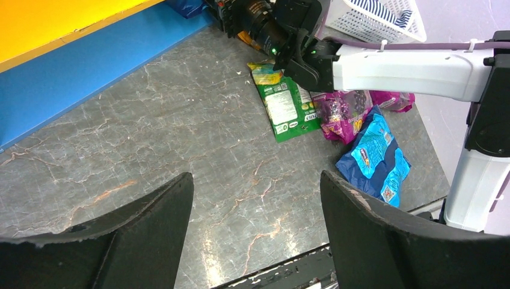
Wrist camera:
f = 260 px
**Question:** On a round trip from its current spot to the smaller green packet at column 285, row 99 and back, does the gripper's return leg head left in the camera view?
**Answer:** yes

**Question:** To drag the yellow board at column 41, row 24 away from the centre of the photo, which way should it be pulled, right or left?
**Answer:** left

